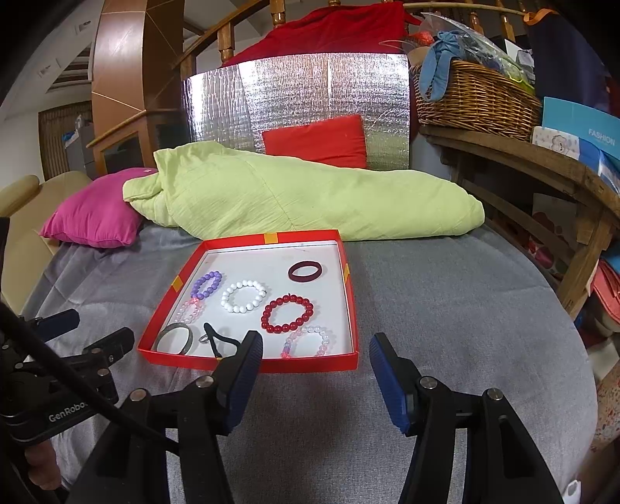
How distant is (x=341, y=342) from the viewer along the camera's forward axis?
10.14 inches

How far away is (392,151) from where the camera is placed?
875 millimetres

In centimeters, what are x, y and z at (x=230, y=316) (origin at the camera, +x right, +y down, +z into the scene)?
(-11.2, 5.8, 30.2)

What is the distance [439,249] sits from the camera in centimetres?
41.6

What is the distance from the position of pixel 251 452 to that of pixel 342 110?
1.075 m

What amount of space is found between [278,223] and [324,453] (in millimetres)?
402

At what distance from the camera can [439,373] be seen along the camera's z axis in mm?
213

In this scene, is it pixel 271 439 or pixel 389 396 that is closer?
pixel 389 396

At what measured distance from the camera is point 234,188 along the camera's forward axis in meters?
0.443

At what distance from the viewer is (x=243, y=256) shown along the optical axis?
0.429 m

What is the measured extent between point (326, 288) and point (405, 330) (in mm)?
125

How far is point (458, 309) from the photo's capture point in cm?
28.7

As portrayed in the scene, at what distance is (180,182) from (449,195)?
581 mm

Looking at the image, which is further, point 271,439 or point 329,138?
point 329,138

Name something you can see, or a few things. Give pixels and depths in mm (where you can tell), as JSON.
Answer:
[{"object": "silver bangle", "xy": [175, 338]}, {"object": "black hair tie", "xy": [220, 343]}, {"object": "wicker basket", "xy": [476, 101], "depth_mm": 409}, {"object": "red tray", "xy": [310, 366], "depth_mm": 225}, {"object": "red cushion", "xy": [316, 142], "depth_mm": 843}, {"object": "dark red bangle", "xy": [305, 270]}]

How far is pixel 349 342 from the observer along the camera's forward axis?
25.8 cm

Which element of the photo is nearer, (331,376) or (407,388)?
(407,388)

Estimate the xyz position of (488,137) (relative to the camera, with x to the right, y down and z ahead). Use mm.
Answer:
(440, -346, 408)
